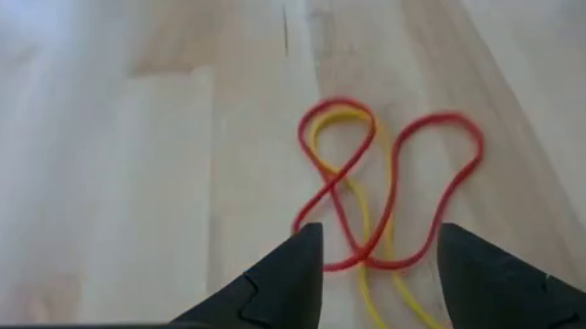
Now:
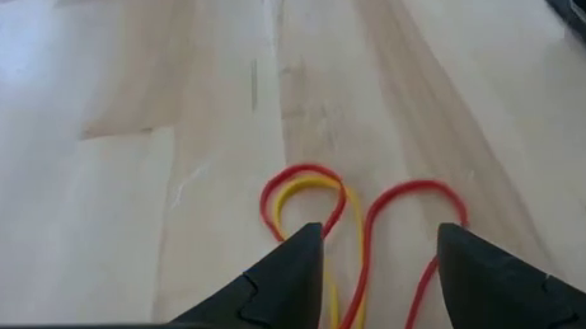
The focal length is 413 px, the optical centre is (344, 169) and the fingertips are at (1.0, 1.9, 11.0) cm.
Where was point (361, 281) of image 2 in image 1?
[390, 196]
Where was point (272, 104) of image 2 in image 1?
[303, 46]
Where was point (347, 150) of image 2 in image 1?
[375, 85]
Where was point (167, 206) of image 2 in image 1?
[213, 138]
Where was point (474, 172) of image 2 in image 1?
[493, 107]
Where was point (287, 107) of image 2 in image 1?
[318, 48]
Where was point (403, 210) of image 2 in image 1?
[426, 138]
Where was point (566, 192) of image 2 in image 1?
[576, 126]
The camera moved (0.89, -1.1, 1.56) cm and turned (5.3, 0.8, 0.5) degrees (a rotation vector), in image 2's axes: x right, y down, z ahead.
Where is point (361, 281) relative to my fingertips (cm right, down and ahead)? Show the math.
Match in image 1: (390, 196)
Lens distortion: small
With the camera's turn undone = (390, 196) rotated by (-5.3, -0.8, -0.5) degrees = (385, 234)
Parallax in y = 234 − 281 = -47 px
Pixels from centre = 234 − 169 = 65 px
Depth = (focal length × move down − pixels from centre × move ahead) / parallax = (413 × (-1.1) − 65 × 1.56) / (-47) = (-454.3 − 101.4) / (-47) = -555.7 / (-47) = 11.8 cm
Right of the camera = (x − centre x) × depth / focal length = (361 − 344) × 11.8 / 413 = 0.5 cm
Down from the camera = (y − centre y) × depth / focal length = (281 − 169) × 11.8 / 413 = 3.2 cm
Offset = (right, down, depth) − fingertips = (0.5, 3.2, 11.8) − (1.0, 1.9, 11.0) = (-0.5, 1.3, 0.8) cm
Between the fingers? maybe
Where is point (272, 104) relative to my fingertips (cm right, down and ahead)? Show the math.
Match in image 1: (303, 46)
Lens distortion: small
With the camera's turn undone = (303, 46) rotated by (-5.3, -0.8, -0.5) degrees = (297, 87)
Parallax in x = 297 − 272 = 25 px
Pixels from centre = 297 − 344 = -47 px
Depth = (focal length × move right − pixels from centre × move ahead) / parallax = (413 × 0.89 − (-47) × 1.56) / 25 = (367.57 − (-73.32)) / 25 = 440.89 / 25 = 17.6 cm
Right of the camera = (x − centre x) × depth / focal length = (272 − 344) × 17.6 / 413 = -3.1 cm
Down from the camera = (y − centre y) × depth / focal length = (104 − 169) × 17.6 / 413 = -2.8 cm
Offset = (right, down, depth) − fingertips = (-3.1, -2.8, 17.6) − (1.0, 1.9, 11.0) = (-4.1, -4.7, 6.6) cm
Between the fingers? no
